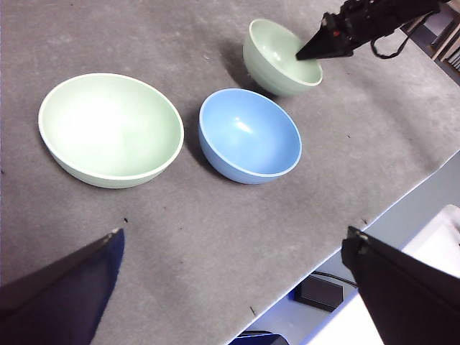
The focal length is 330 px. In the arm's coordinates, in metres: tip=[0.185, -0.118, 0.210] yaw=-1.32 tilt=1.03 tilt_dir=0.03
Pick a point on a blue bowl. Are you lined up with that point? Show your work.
Blue bowl: at (249, 138)
Spot straight below the gripper: (156, 336)
Offset right in the picture ≈ 0.091 m
Offset up in the picture ≈ 0.253 m
Picture right, in the arm's axes = (cos(yaw), sin(yaw)) = (cos(-1.32), sin(-1.32)) = (0.248, -0.969)
Picture up, in the arm's axes = (-sin(yaw), cos(yaw)) = (0.969, 0.248)
Move = offset right * picture right + offset up * picture up = 0.091 * (0.248, -0.969) + 0.253 * (0.969, 0.248) = (0.268, -0.025) m
New position = tip + move = (0.185, -0.118) + (0.268, -0.025) = (0.453, -0.143) m
Distance to move = sqrt(0.268^2 + (-0.025)^2) = 0.269 m
Lined up (within 0.02 m)? 0.269 >= 0.02, so no
